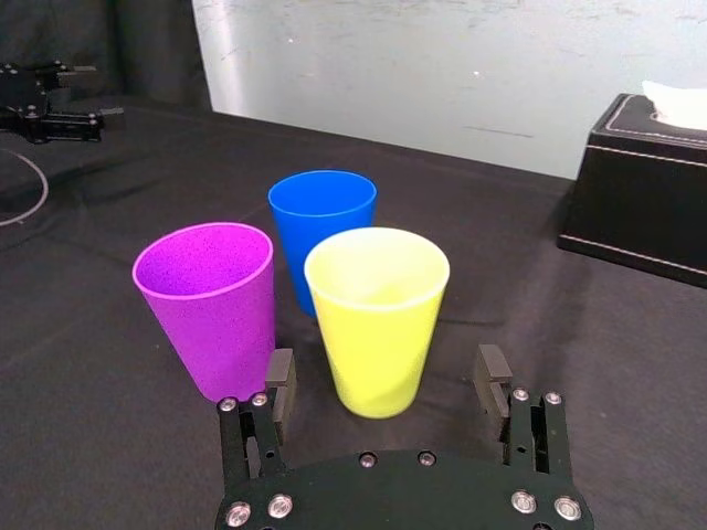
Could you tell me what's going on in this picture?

A black robot gripper is positioned in front of purple, blue and yellow cups on a dark surface, with a black tissue box off to the right.

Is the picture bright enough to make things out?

Yes, the light is good enough to see the objects and their colours clearly.

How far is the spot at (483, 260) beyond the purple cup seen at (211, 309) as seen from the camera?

0.158 meters.

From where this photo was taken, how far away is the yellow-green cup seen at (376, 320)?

0.167 meters.

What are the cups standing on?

A dark cloth-covered table

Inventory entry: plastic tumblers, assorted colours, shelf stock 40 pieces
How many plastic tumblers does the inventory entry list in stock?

The entry lists 40 pieces in stock.

